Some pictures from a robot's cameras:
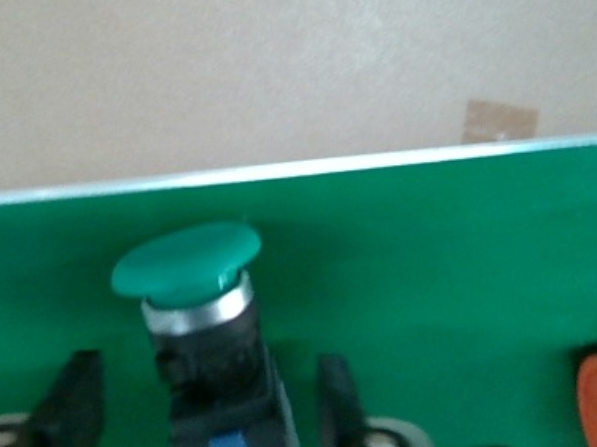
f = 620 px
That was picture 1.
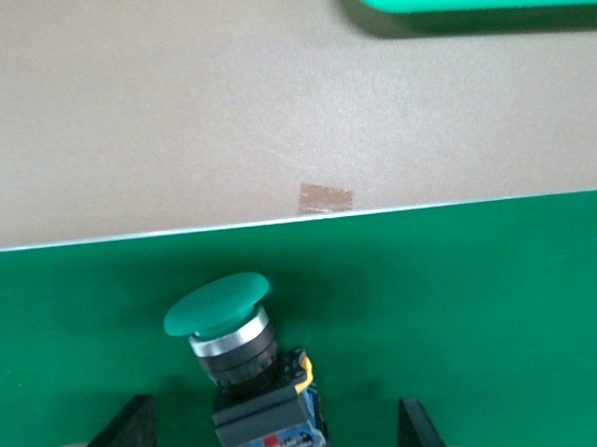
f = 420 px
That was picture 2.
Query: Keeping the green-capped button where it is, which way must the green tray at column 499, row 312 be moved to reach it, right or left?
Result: left
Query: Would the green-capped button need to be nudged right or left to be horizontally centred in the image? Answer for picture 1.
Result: right
